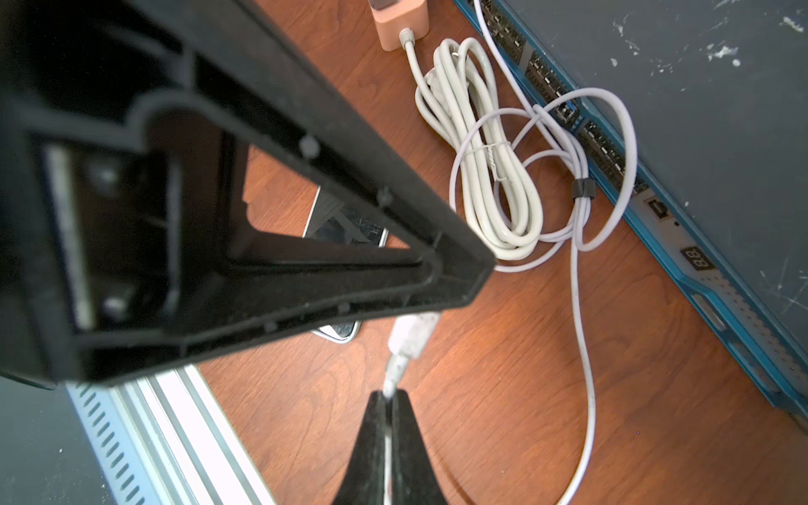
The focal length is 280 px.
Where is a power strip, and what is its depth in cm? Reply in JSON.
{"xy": [400, 22], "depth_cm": 26.1}
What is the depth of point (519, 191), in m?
0.209
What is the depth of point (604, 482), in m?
0.193
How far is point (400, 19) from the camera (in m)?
0.259
